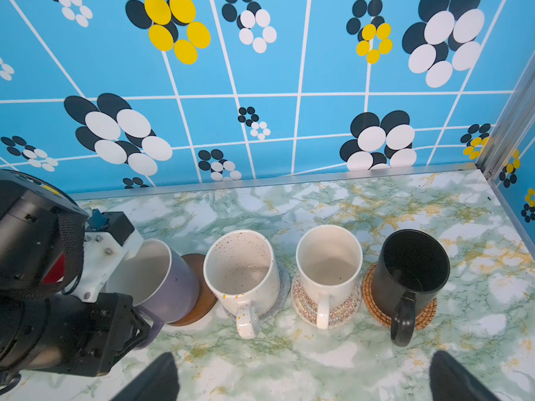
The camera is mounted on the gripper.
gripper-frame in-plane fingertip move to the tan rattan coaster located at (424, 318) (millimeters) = right by 180, then down by 208
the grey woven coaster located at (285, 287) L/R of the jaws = left
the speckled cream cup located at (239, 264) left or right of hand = left
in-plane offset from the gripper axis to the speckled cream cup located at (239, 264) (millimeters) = left by 91, then down by 169
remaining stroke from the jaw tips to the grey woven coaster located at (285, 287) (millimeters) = 267
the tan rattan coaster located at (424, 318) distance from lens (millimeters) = 384
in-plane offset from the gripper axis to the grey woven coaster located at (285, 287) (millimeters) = left by 19, then down by 199
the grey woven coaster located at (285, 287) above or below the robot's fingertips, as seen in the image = above
